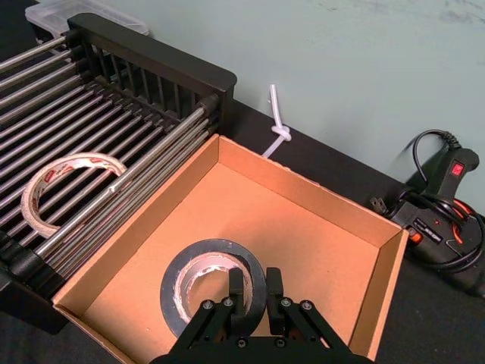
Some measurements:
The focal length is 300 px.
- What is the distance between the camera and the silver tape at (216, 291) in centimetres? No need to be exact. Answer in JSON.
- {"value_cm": 24}
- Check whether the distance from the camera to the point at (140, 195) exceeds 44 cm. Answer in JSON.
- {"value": false}
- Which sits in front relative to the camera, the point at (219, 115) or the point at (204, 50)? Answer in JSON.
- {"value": "point at (219, 115)"}
